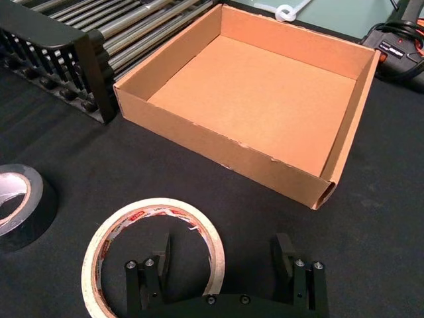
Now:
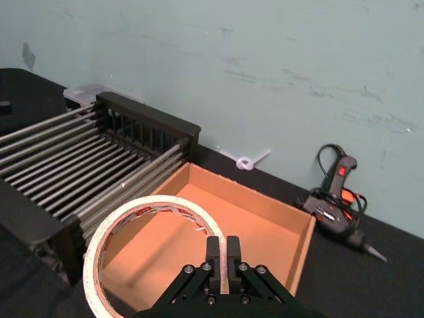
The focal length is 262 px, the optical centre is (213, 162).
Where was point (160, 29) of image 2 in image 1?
out of view
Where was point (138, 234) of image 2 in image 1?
[171, 81]
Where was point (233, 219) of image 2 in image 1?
[276, 66]
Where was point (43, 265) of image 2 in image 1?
[73, 109]
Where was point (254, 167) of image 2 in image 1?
[297, 18]
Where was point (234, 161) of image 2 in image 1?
[273, 13]
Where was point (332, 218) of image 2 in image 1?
[401, 55]
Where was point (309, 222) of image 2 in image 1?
[372, 58]
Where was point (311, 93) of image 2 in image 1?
out of view
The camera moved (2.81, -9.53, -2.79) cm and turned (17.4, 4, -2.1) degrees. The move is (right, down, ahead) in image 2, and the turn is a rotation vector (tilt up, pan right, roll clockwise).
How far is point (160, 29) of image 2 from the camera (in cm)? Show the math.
Same point in image 1: out of view, so can't triangulate
Depth by eye ≈ 45.6 cm
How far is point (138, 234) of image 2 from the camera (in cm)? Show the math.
Same point in image 1: (171, 81)
Lens distortion: small
Corrected for the turn = (171, 81) rotated by (-17.4, -4, 2.1) degrees = (156, 161)
Parallax in y = 161 - 234 = -73 px
Pixels from centre = 161 - 162 = -1 px
Depth = (focal length * move down - pixels from centre * move ahead) / parallax = (262 * (-9.53) - (-1) * (-2.79)) / (-73) = (-2496.86 - 2.79) / (-73) = -2499.65 / (-73) = 34.2 cm
